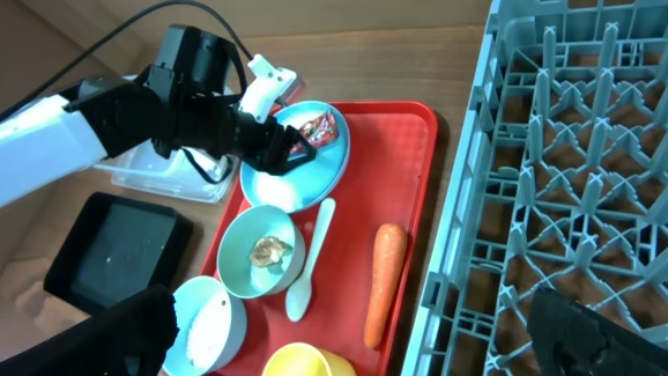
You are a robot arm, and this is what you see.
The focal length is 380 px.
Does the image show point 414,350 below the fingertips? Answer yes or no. yes
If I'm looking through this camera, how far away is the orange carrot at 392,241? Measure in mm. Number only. 409
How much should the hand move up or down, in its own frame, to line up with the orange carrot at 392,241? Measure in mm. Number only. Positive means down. 172
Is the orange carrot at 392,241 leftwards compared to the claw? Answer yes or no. no
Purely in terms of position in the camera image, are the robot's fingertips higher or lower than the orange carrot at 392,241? lower
